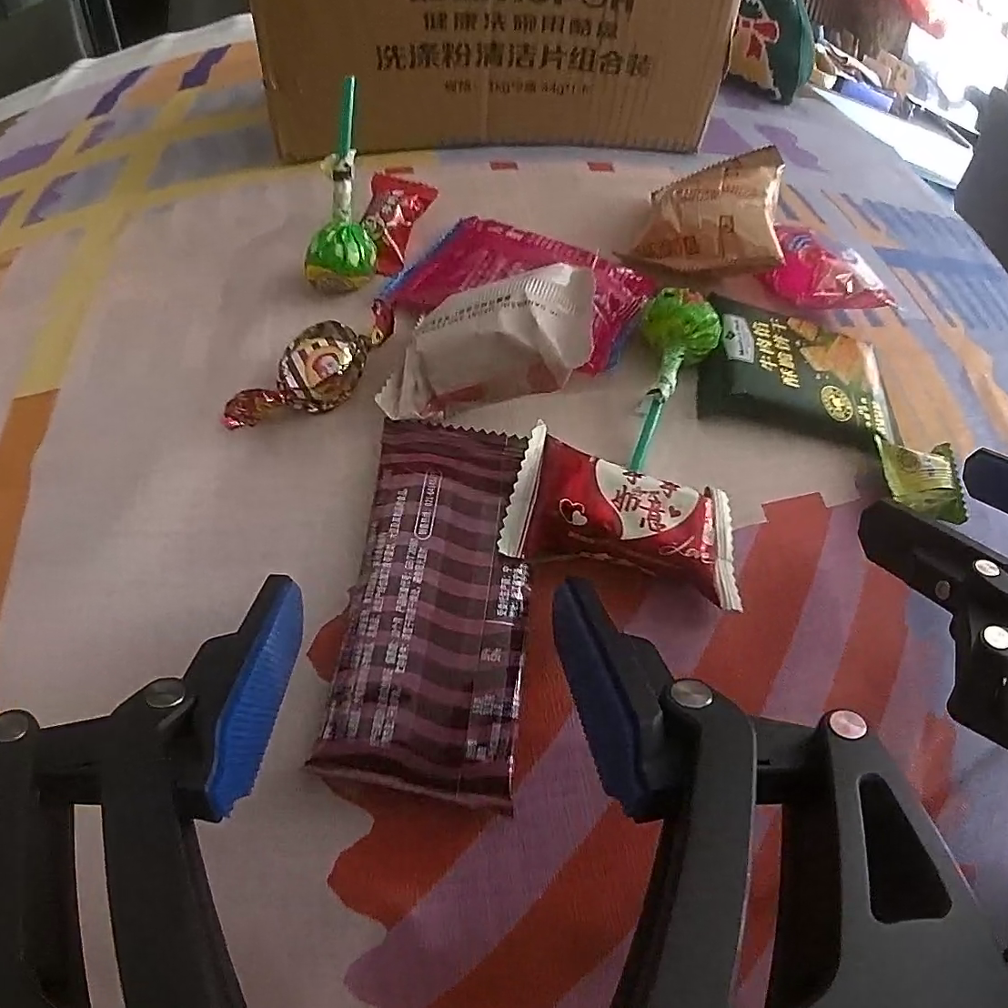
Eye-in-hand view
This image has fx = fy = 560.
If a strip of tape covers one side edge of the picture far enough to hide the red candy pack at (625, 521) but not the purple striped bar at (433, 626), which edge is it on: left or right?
right
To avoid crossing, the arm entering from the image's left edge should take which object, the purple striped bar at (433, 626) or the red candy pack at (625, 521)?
the purple striped bar
